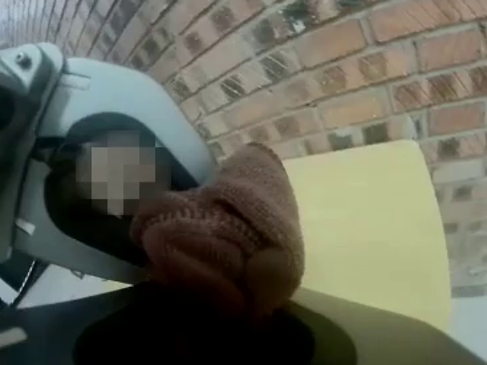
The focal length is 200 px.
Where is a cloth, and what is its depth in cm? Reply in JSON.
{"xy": [226, 224], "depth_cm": 7.6}
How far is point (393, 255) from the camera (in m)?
0.171
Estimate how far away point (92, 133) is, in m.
0.079
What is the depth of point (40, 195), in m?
0.072
